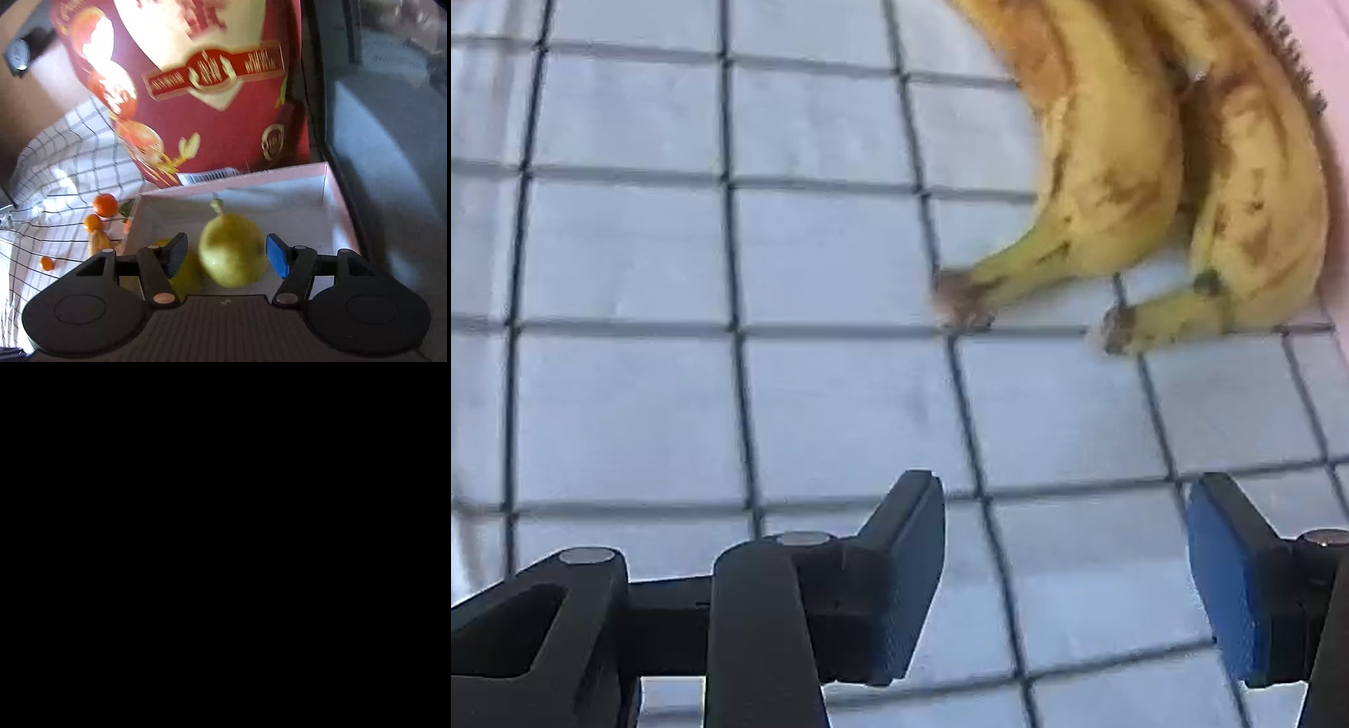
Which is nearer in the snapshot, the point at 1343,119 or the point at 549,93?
the point at 549,93

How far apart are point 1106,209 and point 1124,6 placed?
6.3cm

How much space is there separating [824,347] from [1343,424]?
0.447ft

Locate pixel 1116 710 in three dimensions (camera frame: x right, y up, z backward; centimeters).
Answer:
(4.1, -7.1, -18.8)

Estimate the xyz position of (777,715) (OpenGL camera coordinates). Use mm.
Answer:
(-10, -28, -75)

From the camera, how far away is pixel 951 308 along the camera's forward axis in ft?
0.698

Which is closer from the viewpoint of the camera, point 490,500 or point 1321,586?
point 1321,586

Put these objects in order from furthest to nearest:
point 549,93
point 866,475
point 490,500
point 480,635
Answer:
point 549,93 > point 866,475 > point 490,500 > point 480,635

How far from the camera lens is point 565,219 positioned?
206 mm

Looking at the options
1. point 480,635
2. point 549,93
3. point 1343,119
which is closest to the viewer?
point 480,635

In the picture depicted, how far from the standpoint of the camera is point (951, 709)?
0.591 ft

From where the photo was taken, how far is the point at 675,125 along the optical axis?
226 millimetres

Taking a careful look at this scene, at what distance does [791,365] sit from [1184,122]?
0.128m

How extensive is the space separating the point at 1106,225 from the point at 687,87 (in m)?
0.107

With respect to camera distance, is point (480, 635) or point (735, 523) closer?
point (480, 635)

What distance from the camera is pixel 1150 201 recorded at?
22.5 centimetres

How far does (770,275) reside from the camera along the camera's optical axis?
215 millimetres

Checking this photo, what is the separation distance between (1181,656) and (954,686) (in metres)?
0.051

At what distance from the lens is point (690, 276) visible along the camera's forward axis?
20.9 centimetres

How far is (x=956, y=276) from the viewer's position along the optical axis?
0.214m

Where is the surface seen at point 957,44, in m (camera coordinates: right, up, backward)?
(0.015, 0.089, -0.268)

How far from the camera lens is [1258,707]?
0.642 ft

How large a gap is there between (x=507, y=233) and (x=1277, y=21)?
0.225m
